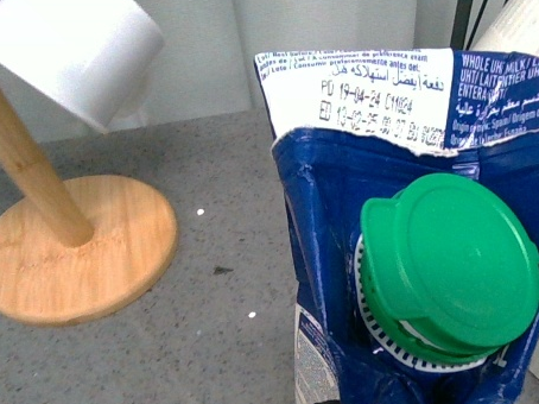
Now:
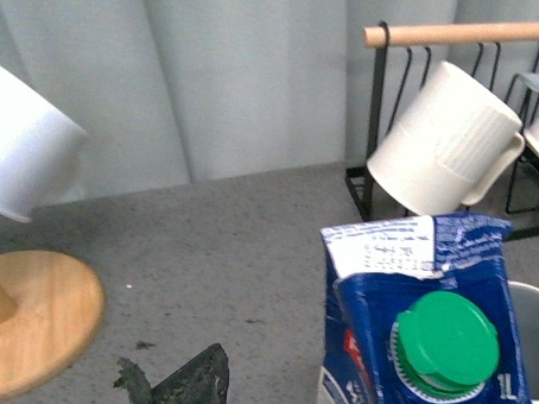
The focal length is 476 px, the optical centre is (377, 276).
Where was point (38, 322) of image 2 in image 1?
[115, 245]
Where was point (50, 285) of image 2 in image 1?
[123, 209]
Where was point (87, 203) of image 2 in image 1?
[150, 130]
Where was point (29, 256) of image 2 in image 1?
[99, 180]
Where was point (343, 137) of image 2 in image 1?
hidden
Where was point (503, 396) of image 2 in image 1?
moved
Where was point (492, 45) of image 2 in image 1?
out of view
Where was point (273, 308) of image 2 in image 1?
hidden
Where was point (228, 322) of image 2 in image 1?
hidden
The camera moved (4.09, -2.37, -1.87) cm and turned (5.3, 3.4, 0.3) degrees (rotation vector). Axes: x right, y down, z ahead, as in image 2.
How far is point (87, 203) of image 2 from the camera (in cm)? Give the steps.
In image 1: (150, 130)
Lens distortion: small
Without the rotation = (150, 130) rotated by (-5.3, -3.4, -0.3) degrees = (120, 175)
Disparity in x = 120 - 87 = 33 px
Pixels from centre = 120 - 377 = -257 px
Depth = (focal length * move right - pixels from centre * move ahead) / disparity = (476 * 4.09 - (-257) * (-1.87)) / 33 = (1946.84 - 480.59) / 33 = 1466.25 / 33 = 44.4 cm
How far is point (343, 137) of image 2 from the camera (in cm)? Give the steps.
In image 1: hidden, so can't triangulate
Depth by eye ~ 52.0 cm
